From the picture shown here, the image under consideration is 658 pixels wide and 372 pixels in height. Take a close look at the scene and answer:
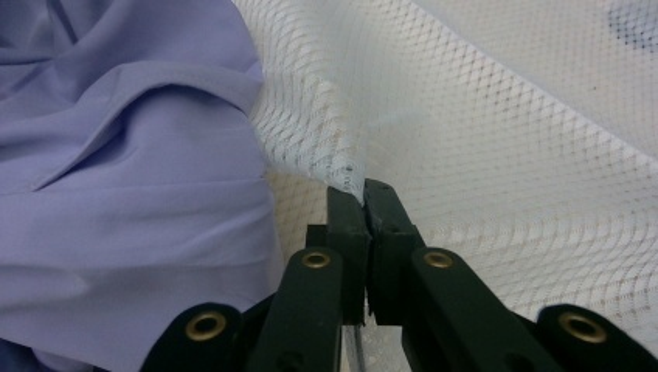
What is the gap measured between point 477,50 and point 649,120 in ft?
0.414

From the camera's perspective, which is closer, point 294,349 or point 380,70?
point 294,349

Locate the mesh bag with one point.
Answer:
(481, 140)

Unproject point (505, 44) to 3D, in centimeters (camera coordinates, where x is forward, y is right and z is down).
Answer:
(24.0, 12.7, -10.2)

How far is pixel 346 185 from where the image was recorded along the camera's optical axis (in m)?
0.098

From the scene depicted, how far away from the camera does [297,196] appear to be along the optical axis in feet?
0.552

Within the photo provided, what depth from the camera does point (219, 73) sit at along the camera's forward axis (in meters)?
0.165

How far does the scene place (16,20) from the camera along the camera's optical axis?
0.206m

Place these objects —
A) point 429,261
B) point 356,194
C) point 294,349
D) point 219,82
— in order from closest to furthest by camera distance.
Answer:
point 294,349, point 429,261, point 356,194, point 219,82

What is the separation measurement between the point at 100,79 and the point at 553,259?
0.263 m

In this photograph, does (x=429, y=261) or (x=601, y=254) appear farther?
(x=601, y=254)

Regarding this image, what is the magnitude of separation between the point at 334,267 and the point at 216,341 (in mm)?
25

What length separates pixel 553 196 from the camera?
18.0cm

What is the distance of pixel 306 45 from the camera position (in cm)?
15.9

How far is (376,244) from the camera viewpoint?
78mm

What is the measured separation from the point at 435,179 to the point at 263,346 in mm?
153

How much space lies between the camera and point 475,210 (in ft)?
0.576

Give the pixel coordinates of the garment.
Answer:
[132,186]

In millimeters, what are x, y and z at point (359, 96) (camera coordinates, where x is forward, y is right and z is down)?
(195, 18, -51)
